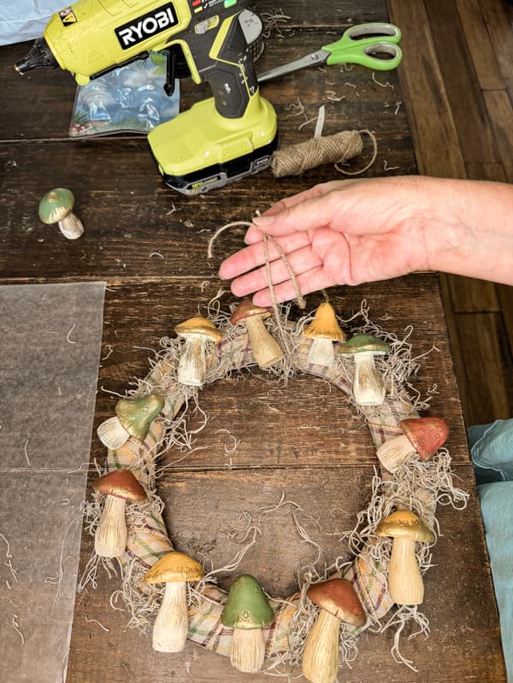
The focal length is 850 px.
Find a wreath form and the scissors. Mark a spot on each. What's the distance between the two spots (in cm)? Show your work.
Wreath form: at (362, 537), depth: about 73.1 cm
Scissors: at (352, 50), depth: about 90.1 cm
Gap in the image plane: about 47.8 cm
Depth gap = 90.1 - 73.1 = 17.0 cm
Total distance = sqrt(gap in the image plane^2 + depth gap^2) = sqrt(47.8^2 + 17.0^2) = 50.7 cm
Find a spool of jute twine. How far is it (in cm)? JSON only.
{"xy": [321, 154], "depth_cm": 83.6}
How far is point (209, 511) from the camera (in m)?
0.740
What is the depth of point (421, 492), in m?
0.720
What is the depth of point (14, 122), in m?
0.895
